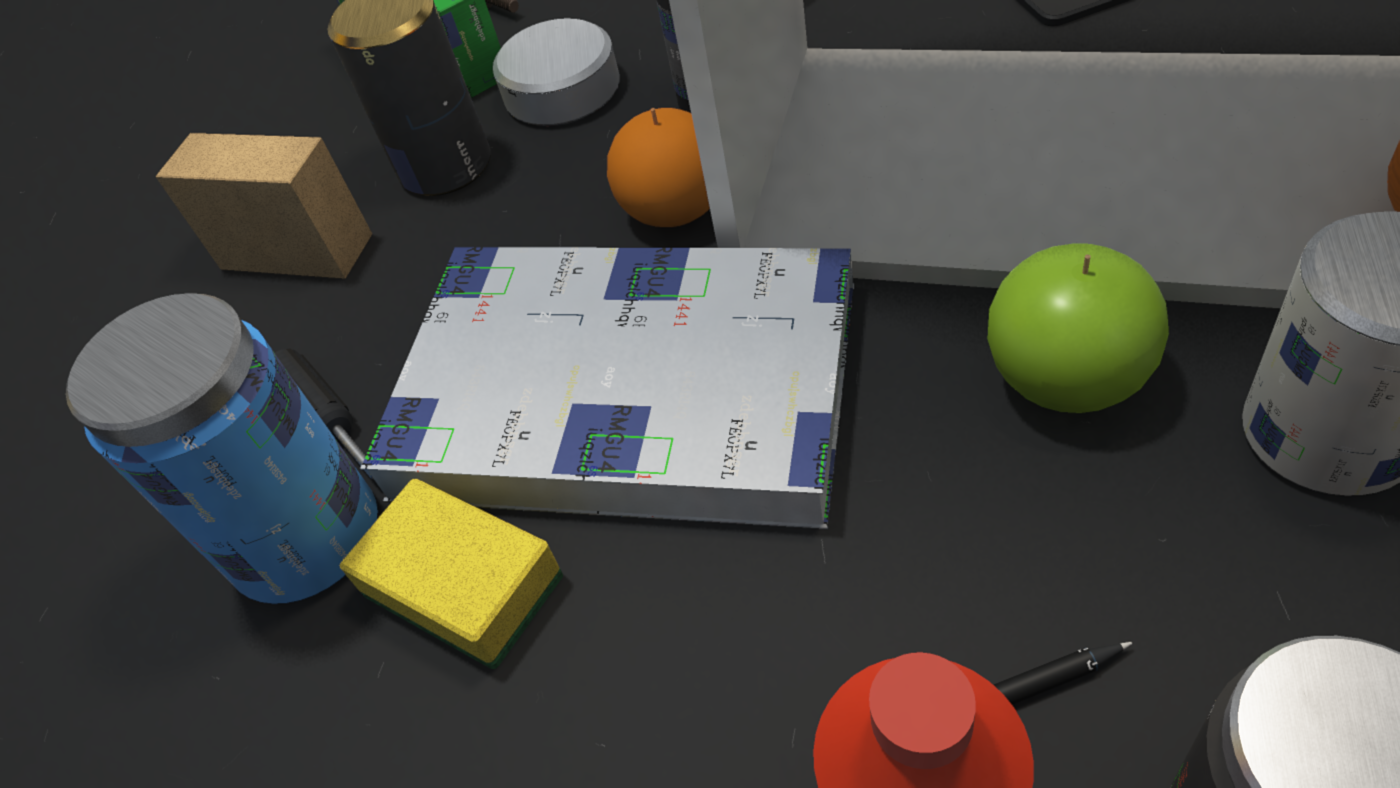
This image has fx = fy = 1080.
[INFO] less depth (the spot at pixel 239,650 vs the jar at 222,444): The jar at 222,444
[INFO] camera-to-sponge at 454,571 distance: 497mm
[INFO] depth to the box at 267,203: 644mm
